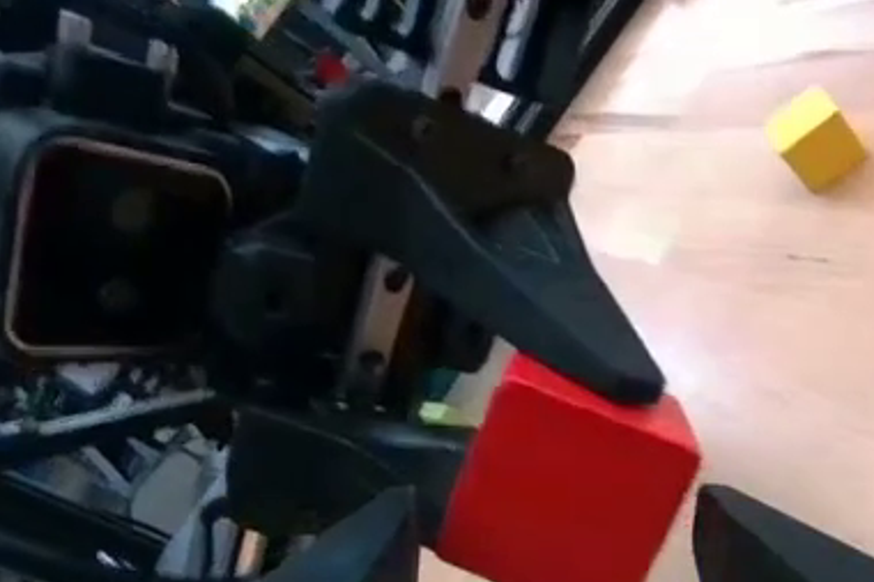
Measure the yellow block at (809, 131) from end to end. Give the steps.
True span: about 4.2 cm
Edge pixels: (789, 105), (843, 177)
Span in pixels = sqrt((843 - 789)^2 + (177 - 105)^2) = 90 px
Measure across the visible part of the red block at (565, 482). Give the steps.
True span: about 2.9 cm
Edge pixels: (475, 442), (668, 529)
Span in pixels = sqrt((668 - 475)^2 + (529 - 442)^2) = 212 px
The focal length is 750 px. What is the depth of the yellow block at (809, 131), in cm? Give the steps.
Distance = focal length * true span / span in pixels = 750 * 4.2 / 90 = 35.0 cm
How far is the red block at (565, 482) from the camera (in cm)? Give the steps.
Distance = focal length * true span / span in pixels = 750 * 2.9 / 212 = 10.3 cm
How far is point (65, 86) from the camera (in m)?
0.140
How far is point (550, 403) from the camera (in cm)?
10.1
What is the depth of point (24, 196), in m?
0.134
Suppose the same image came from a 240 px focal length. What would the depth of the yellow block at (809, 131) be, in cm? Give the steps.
Distance = focal length * true span / span in pixels = 240 * 4.2 / 90 = 11.2 cm
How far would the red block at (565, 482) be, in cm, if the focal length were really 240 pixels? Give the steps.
Distance = focal length * true span / span in pixels = 240 * 2.9 / 212 = 3.3 cm
